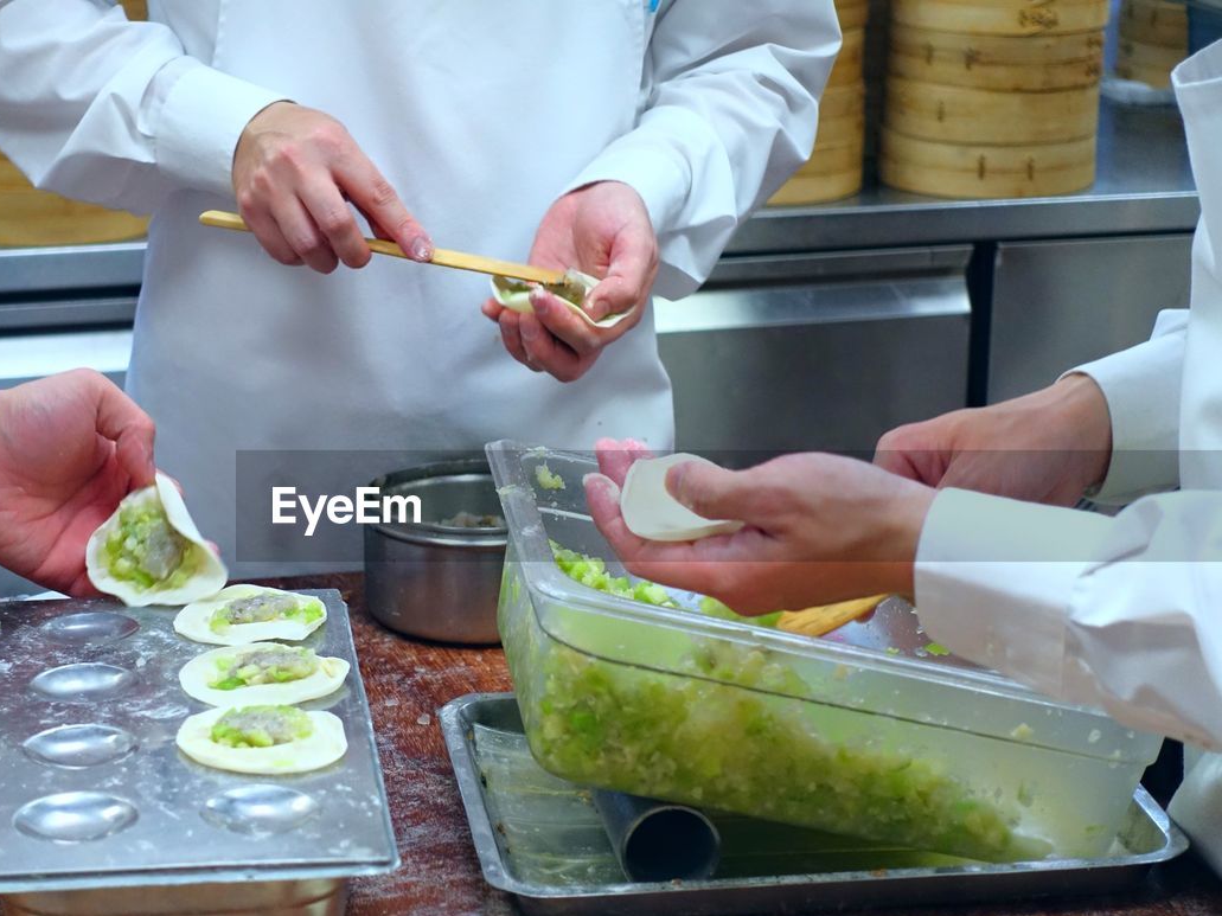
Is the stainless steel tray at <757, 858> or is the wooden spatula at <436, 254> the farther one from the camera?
the wooden spatula
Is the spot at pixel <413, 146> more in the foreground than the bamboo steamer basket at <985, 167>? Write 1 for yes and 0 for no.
1
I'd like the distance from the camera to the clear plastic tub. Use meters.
1.17 m
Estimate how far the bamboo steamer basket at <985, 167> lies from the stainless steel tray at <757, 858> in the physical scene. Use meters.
1.12 m
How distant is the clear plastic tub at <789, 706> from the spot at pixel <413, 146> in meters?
0.56 m
